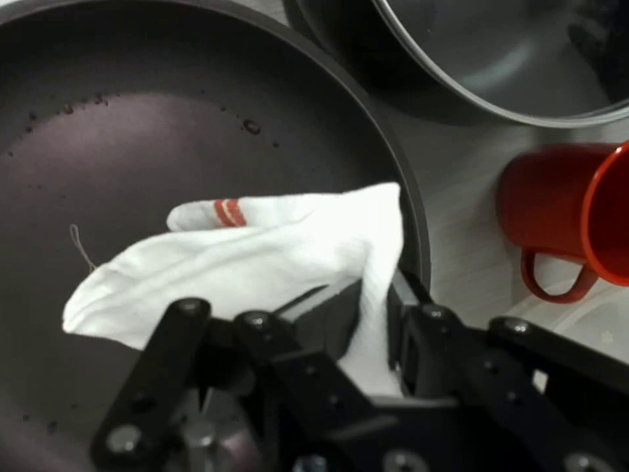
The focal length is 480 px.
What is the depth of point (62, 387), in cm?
30.2
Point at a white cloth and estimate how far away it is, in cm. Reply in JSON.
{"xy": [248, 251], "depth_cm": 17.7}
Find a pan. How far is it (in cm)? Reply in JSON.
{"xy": [82, 113], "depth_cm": 27.4}
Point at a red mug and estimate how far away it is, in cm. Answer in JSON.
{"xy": [595, 184], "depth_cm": 26.4}
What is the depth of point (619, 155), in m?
0.26
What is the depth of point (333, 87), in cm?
24.3
